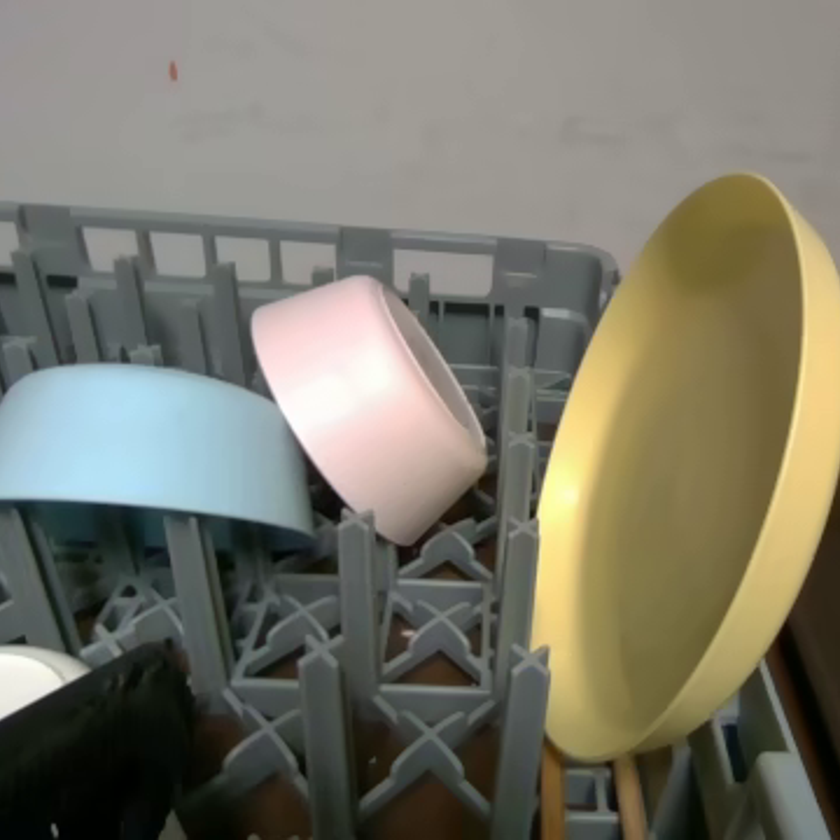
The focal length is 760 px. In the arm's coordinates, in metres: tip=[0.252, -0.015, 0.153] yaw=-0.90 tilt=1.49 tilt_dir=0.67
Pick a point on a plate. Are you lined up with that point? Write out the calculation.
Plate: pixel (694, 470)
Spot straight below the gripper: below the picture
Error right in the picture: about 0.065 m
Error up in the picture: about 0.150 m
Picture right, in the arm's axes = (cos(yaw), sin(yaw)) = (cos(-0.90), sin(-0.90)) = (0.622, -0.783)
Picture up, in the arm's axes = (-sin(yaw), cos(yaw)) = (0.783, 0.622)
Move = error right * picture right + error up * picture up = 0.065 * (0.622, -0.783) + 0.150 * (0.783, 0.622) = (0.158, 0.042) m
New position = tip + move = (0.252, -0.015) + (0.158, 0.042) = (0.410, 0.027) m
Length of the move = sqrt(0.158^2 + 0.042^2) = 0.163 m
Lined up (within 0.02 m)? 0.163 >= 0.02, so no
